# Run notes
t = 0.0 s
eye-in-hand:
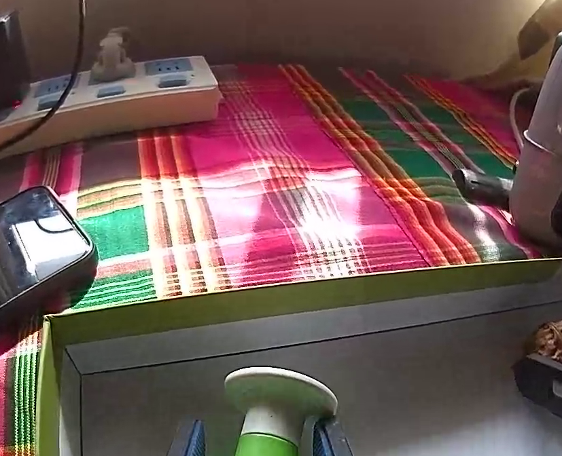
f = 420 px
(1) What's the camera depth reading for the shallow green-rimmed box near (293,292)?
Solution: 128 mm
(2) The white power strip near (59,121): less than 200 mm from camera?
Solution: No
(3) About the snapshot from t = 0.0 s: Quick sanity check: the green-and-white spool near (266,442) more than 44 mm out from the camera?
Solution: Yes
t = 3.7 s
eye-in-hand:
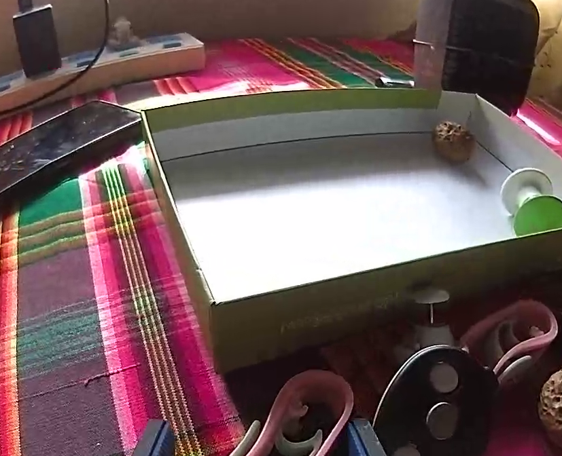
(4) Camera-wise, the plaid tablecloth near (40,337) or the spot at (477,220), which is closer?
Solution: The plaid tablecloth near (40,337)
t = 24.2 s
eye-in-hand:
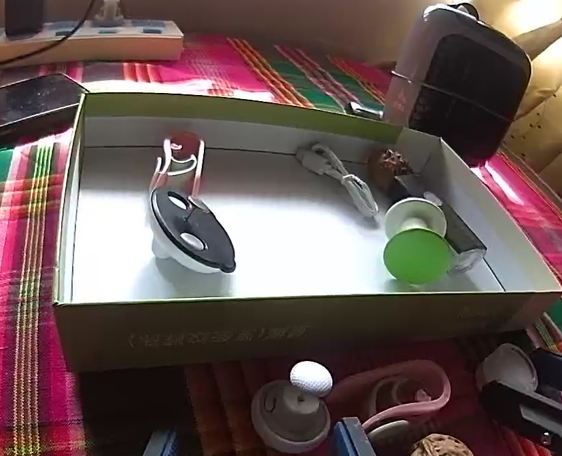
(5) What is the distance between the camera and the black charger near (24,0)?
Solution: 291 mm
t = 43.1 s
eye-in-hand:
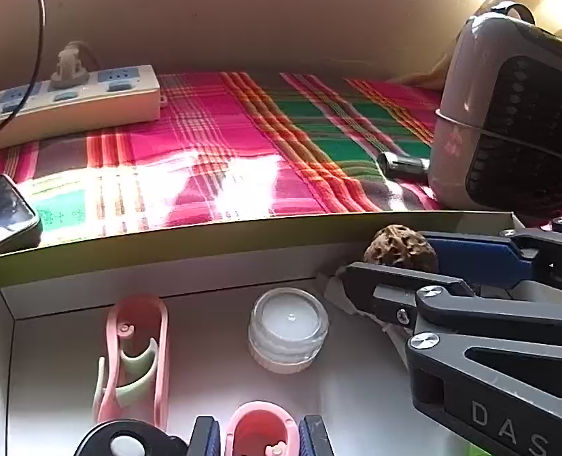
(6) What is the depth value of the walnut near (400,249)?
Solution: 151 mm
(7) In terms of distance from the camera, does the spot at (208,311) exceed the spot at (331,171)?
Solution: No
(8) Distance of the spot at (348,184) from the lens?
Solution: 255 mm
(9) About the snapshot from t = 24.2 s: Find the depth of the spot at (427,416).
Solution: 131 mm
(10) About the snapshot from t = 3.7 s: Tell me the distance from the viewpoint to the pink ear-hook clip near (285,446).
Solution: 107 mm
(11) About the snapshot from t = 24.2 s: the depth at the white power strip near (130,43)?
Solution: 346 mm
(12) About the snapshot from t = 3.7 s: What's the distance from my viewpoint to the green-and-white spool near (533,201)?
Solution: 192 mm
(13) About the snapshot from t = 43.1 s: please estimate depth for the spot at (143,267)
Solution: 150 mm
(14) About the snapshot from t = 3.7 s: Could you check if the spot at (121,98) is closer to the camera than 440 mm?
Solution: Yes
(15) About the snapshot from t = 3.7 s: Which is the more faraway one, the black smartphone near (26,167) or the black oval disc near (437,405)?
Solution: The black smartphone
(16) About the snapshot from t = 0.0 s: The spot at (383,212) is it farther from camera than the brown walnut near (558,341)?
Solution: Yes
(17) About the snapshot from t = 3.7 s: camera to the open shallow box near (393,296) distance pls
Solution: 139 mm
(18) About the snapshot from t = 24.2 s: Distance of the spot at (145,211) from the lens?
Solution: 189 mm
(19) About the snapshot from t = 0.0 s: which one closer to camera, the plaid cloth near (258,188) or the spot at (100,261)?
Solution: The spot at (100,261)
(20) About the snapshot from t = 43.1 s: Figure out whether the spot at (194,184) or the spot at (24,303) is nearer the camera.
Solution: The spot at (24,303)
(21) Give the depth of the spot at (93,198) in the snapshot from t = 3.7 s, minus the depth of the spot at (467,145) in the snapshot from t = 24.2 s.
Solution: -129 mm
